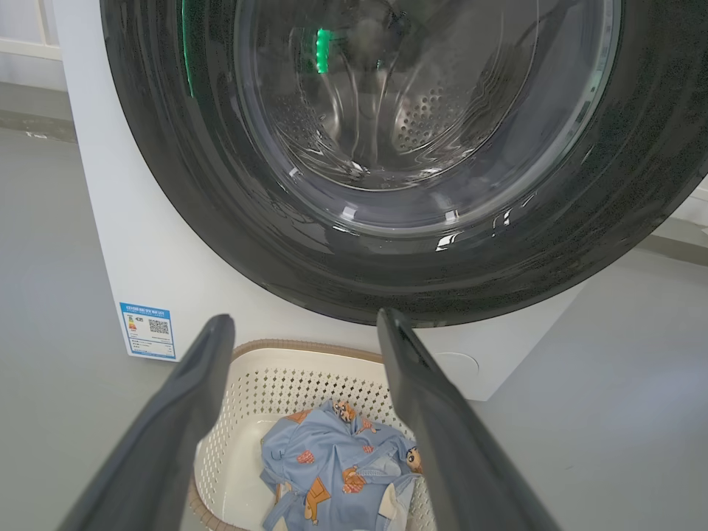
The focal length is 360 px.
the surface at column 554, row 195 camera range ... 14 inches
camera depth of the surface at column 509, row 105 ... 14 inches
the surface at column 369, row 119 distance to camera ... 14 inches
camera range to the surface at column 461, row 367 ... 22 inches
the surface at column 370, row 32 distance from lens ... 12 inches
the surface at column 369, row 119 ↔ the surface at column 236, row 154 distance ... 5 inches
